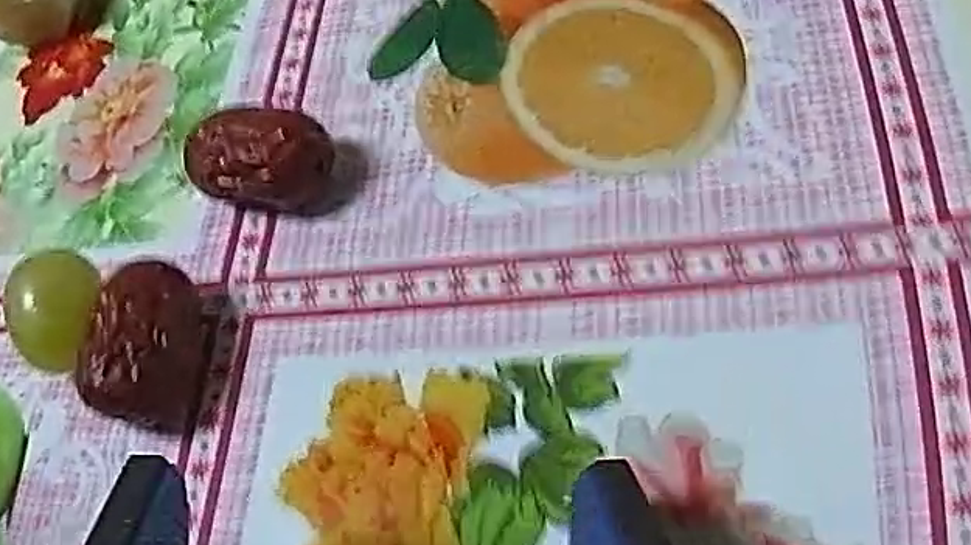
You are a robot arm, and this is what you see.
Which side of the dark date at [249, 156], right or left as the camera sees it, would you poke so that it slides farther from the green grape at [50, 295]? Left.
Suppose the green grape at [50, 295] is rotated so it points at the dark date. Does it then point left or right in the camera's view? Right.
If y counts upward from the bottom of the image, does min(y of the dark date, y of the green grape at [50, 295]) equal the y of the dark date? No.
